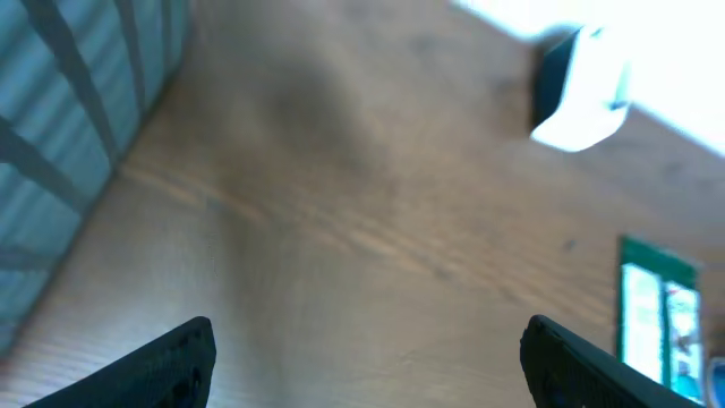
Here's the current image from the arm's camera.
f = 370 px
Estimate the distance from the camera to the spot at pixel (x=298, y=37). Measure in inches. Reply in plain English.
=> That's 14.4 inches.
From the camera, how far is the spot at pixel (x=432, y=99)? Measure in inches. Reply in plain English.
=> 16.2 inches, roughly.
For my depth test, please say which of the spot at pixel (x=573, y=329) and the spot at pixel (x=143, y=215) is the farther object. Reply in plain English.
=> The spot at pixel (x=573, y=329) is deeper.
